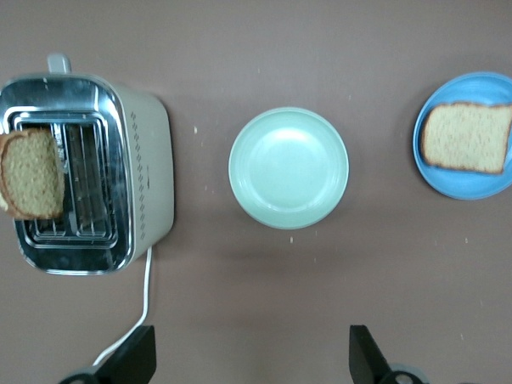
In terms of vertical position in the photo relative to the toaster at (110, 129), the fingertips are further down.
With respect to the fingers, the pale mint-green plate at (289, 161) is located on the right.
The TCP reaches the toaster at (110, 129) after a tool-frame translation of 7 in to the left, 5 in up and 9 in forward.
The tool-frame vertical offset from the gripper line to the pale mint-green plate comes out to 4 in up.
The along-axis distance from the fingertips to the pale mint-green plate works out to 16 in.
